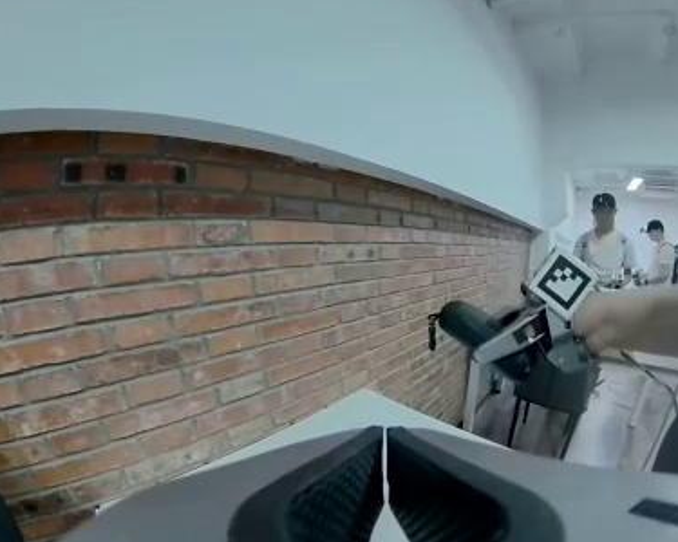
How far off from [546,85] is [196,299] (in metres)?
3.51

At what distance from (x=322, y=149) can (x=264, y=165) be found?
0.15 metres

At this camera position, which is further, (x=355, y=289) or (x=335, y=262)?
(x=355, y=289)

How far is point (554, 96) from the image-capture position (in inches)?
81.80

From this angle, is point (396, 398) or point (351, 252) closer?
point (351, 252)

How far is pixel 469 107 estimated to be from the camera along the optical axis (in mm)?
984

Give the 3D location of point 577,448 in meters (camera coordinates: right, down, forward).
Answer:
(1.545, 1.153, 1.161)

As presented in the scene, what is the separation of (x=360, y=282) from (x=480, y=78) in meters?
1.14

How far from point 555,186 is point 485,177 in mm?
1878

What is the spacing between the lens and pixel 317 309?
73.8cm

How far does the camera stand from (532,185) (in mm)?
1822

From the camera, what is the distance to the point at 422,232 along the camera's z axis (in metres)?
1.05

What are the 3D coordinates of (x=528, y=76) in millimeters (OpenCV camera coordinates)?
(1575, -1752, 1795)

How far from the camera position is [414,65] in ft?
2.38

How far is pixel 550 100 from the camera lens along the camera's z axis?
2.11 m

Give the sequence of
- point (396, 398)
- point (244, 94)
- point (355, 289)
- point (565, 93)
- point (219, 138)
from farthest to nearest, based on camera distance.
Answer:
point (565, 93) > point (396, 398) > point (355, 289) > point (219, 138) > point (244, 94)

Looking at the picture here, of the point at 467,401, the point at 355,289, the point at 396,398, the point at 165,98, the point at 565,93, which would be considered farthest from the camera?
the point at 565,93

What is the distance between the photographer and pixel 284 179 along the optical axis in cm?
65.2

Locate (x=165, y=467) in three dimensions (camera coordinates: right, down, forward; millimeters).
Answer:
(-396, 416, 469)

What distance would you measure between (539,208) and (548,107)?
1.18 m

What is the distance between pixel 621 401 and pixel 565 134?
2603 mm

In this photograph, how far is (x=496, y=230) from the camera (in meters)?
1.64
